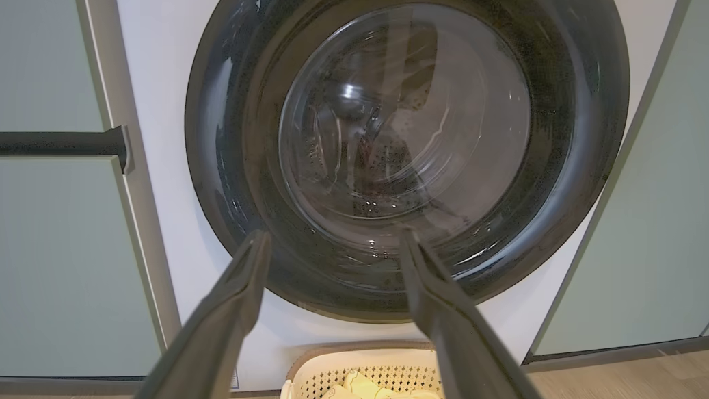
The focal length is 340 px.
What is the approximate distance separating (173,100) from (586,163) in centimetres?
46.2

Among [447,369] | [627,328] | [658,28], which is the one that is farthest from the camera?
[627,328]

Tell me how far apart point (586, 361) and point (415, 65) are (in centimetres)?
72.0

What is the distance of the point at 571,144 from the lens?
0.39 metres

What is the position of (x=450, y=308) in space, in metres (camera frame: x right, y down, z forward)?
(0.020, 0.023, 0.073)

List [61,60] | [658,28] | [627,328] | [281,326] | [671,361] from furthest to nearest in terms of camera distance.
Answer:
[671,361], [627,328], [281,326], [658,28], [61,60]

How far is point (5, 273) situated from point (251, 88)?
417mm

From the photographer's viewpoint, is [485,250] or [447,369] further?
[485,250]

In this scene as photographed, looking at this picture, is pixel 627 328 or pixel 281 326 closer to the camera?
pixel 281 326

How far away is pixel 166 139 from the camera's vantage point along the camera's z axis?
13.86 inches

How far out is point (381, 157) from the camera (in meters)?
0.43

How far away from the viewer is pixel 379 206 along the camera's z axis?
45.9cm

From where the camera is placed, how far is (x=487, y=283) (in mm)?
463

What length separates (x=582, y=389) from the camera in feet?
2.21

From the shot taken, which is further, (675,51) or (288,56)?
(675,51)

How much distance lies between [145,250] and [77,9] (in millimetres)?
281

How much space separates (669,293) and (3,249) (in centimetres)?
104.0

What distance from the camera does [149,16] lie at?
294 millimetres

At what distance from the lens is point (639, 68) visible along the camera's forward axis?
387 mm

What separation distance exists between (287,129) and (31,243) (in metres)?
0.35

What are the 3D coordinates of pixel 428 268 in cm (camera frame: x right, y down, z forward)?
(1.8, 1.7, 8.4)

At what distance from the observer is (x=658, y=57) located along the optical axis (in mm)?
384

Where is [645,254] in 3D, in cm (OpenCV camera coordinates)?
(46.5, 8.9, 54.9)
